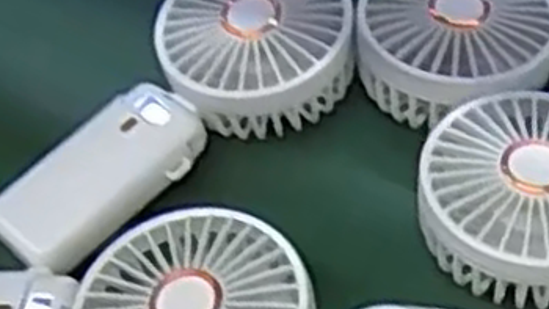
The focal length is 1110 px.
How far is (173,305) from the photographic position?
1.350ft

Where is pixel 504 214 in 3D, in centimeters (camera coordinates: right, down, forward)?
(8.7, 2.3, 42.0)

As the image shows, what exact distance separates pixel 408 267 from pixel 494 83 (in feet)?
0.28

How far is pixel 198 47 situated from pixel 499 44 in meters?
0.13

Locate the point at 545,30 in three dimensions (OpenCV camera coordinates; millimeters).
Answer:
(117, -54, 475)

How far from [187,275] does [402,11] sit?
0.16m

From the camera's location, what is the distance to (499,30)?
47.7 centimetres

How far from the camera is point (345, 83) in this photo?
1.644ft

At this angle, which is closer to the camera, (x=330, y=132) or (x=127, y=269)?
(x=127, y=269)

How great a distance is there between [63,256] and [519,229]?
0.18 m

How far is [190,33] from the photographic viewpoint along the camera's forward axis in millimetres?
499

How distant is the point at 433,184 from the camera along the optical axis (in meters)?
0.43

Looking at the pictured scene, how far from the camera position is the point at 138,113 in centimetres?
48.1

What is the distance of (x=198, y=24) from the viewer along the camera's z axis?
501 millimetres

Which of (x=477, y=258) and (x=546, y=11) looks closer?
(x=477, y=258)

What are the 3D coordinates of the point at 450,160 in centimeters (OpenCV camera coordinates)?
(7.0, 0.2, 43.8)

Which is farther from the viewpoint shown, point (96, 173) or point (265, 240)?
point (96, 173)

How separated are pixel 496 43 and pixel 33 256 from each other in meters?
0.21

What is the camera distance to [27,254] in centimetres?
45.7

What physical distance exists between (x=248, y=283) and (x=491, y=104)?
0.13 m

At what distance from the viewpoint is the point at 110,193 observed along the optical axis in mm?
466
